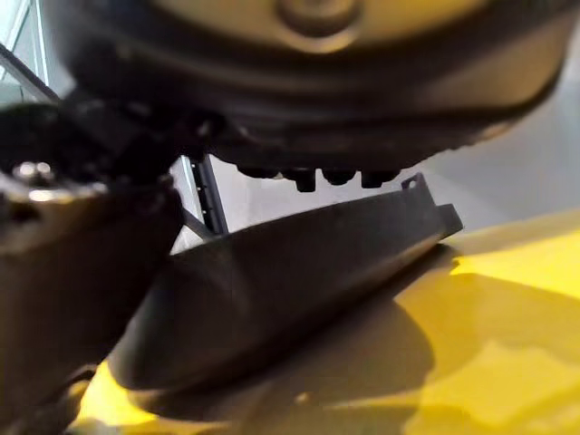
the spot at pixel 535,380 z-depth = 5.2 centimetres.
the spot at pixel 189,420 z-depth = 6.4 centimetres.
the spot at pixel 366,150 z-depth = 5.8 centimetres.
